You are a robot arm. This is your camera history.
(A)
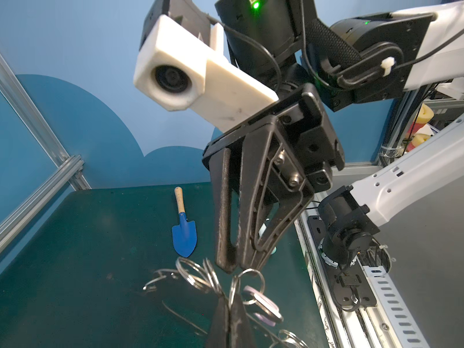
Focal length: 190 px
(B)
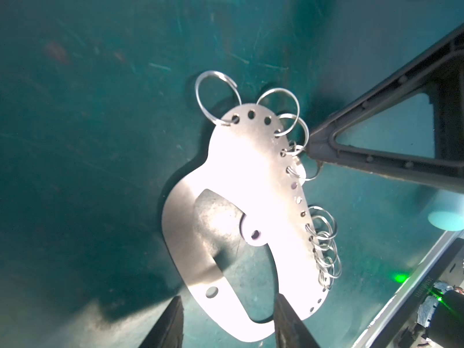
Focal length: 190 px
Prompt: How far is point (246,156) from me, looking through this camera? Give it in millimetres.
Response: 105 millimetres, roughly.

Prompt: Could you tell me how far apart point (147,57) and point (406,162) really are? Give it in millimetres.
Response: Straight line: 117 millimetres.

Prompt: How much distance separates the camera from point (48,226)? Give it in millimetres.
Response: Roughly 72 millimetres from the viewpoint.

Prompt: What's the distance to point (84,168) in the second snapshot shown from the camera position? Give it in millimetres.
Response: About 76 millimetres from the camera.

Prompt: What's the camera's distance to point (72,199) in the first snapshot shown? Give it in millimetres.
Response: Somewhere near 601 millimetres.

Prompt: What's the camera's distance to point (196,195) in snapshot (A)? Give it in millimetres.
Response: 585 millimetres, roughly.

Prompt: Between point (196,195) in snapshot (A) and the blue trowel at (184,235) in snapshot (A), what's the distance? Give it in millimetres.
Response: About 140 millimetres apart.

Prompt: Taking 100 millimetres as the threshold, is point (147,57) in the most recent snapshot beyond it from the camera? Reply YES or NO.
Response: NO

